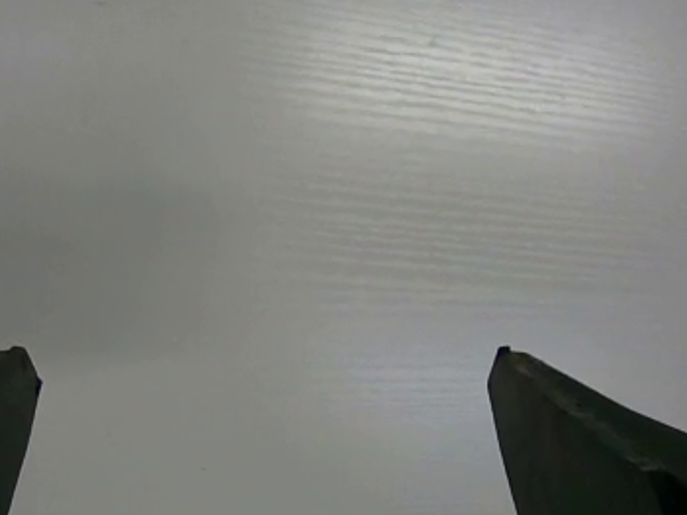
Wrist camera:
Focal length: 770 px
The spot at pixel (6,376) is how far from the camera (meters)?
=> 0.133
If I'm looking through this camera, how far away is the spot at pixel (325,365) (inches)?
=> 12.1
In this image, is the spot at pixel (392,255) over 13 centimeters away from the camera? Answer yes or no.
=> Yes
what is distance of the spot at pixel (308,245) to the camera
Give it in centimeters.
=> 29.2
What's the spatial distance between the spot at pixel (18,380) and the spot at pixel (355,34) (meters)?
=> 0.183
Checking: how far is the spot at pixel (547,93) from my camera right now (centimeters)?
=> 29.9
